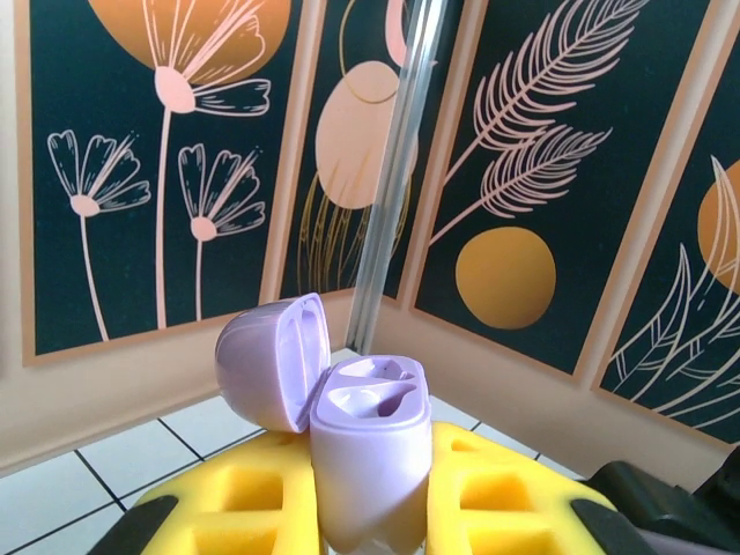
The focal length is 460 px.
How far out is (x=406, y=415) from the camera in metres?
0.07

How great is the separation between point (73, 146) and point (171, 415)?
35.4cm

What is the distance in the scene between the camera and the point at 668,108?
24.31 inches

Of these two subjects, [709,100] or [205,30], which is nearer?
[205,30]

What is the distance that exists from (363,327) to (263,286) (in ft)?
0.96

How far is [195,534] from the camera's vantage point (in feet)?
0.19

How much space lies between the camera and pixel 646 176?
0.64m

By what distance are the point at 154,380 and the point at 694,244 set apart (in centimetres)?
75.9

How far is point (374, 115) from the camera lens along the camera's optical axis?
0.80 meters

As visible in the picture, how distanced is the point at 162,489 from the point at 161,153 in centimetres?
53.4

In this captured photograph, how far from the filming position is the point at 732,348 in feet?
2.00

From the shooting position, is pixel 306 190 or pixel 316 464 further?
pixel 306 190

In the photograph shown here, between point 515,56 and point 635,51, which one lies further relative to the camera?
point 515,56

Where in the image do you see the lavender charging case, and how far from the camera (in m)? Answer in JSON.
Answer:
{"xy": [370, 457], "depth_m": 0.066}

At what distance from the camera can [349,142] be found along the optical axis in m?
0.77

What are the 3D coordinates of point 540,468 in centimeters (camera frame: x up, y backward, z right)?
(-3.0, -7.1, 2.7)

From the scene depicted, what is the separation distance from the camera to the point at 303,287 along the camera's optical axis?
80.4 cm

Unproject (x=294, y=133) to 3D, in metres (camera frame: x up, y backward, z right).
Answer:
(0.215, -0.671, -0.108)
